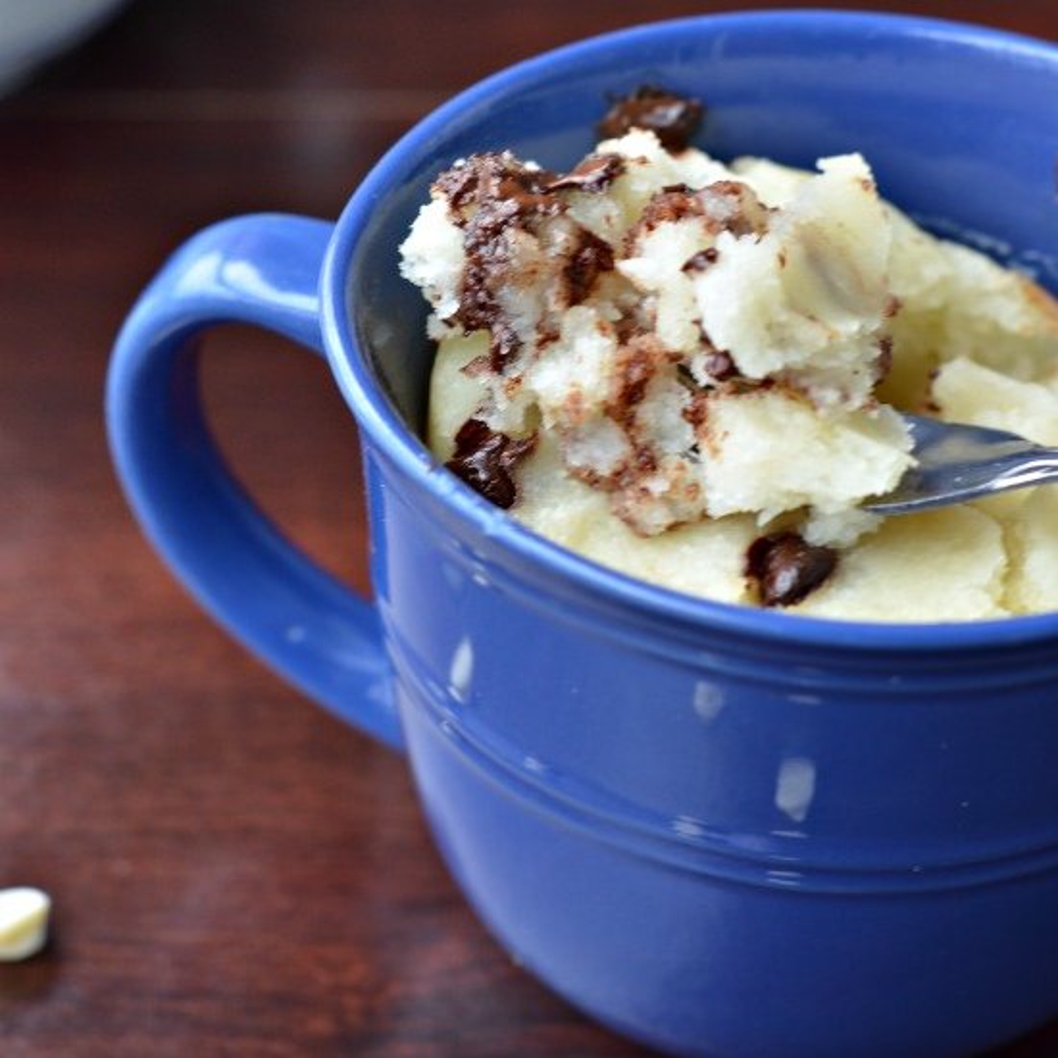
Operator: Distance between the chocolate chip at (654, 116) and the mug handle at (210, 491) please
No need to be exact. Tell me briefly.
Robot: Best guess: 7 centimeters.
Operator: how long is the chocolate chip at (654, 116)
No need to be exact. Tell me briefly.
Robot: 1 centimeter or so.
